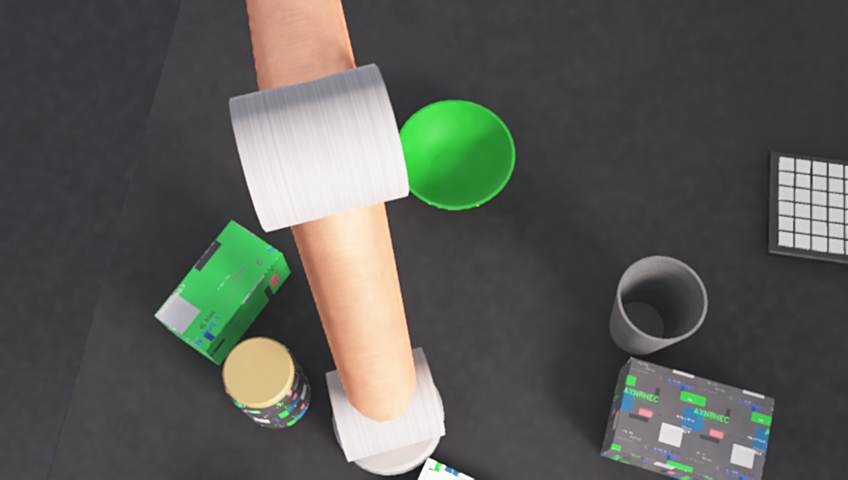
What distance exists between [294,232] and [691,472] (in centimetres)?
50.5

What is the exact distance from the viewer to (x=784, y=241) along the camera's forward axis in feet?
3.375

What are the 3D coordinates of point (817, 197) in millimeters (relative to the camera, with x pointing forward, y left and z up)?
(1048, -456, 49)

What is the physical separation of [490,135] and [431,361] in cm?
27.6

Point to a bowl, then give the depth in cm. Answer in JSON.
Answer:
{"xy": [456, 154], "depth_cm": 108.2}

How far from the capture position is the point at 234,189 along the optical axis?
3.515 feet

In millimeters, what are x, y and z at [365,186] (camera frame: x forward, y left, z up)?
(564, 37, 33)

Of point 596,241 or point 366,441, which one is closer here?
point 366,441

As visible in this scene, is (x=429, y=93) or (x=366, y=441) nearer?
(x=366, y=441)

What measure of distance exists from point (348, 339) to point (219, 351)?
0.984 feet

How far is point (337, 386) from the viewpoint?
848 millimetres

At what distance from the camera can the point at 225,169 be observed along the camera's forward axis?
42.54 inches

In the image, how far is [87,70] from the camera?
7.236 ft

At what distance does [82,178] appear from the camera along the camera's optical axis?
6.907 feet

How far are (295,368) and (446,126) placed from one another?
14.19 inches

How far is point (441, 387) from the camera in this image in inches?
38.93

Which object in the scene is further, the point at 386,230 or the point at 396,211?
the point at 396,211

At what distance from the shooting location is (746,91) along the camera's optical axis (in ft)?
3.660

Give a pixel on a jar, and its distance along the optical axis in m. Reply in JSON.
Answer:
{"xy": [266, 382], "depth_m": 0.862}
